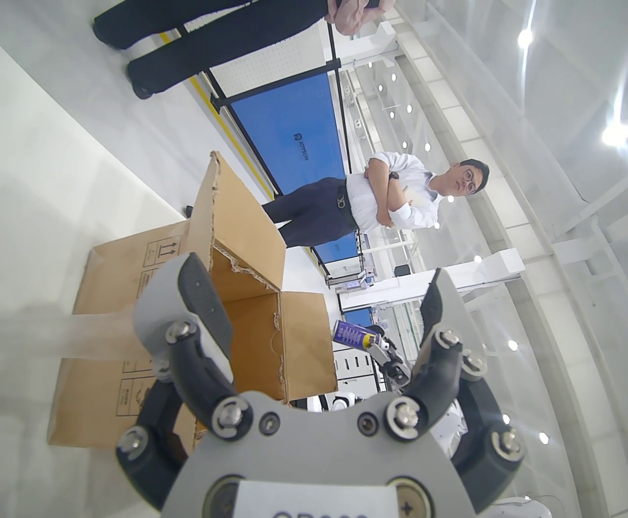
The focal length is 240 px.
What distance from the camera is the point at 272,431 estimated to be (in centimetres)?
6.0

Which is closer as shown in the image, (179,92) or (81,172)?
(81,172)

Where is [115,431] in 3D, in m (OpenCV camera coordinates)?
(-0.186, 0.156, 0.196)

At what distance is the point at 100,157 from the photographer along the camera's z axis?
1.129 ft

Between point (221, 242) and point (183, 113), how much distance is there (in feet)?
6.02

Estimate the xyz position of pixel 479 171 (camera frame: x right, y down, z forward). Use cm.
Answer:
(77.2, -42.6, 111.6)

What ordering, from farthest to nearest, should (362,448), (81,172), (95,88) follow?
(95,88) → (81,172) → (362,448)

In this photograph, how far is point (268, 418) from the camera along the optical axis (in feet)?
0.21

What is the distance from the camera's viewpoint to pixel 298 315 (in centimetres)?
56.4

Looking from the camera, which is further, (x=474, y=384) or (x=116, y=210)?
(x=116, y=210)

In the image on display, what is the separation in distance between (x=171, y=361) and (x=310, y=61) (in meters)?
2.45

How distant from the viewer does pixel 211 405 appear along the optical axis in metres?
0.07

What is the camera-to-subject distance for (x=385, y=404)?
0.206ft

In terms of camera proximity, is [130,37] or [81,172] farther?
[130,37]

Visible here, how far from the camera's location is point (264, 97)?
2114mm

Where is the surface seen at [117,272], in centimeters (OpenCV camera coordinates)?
(-24.8, 1.7, 27.5)

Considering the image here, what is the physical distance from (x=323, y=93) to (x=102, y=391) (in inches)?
99.97

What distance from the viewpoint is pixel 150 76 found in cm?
114.9

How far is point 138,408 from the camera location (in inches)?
7.86

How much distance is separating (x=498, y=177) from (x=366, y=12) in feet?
13.14

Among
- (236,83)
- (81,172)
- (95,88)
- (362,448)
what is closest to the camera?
(362,448)

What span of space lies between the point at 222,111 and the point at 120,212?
2368 millimetres

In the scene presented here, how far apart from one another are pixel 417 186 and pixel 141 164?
1.44 m
